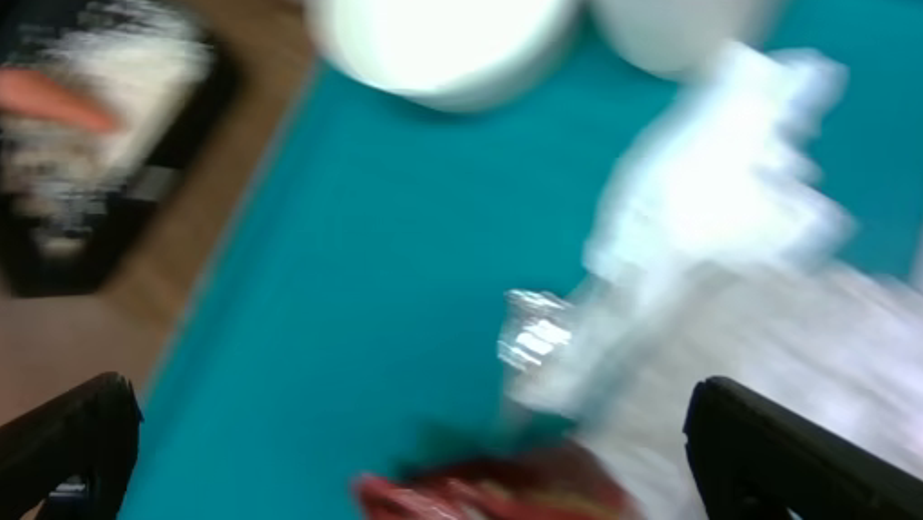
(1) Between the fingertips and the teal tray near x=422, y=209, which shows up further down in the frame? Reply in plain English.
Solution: The fingertips are further down in the frame.
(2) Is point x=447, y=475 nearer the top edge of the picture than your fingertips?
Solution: No.
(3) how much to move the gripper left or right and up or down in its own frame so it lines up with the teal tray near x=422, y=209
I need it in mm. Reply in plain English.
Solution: The gripper should go 4 mm to the right and 50 mm down.
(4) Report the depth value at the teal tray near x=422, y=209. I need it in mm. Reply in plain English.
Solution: Maybe 274 mm.
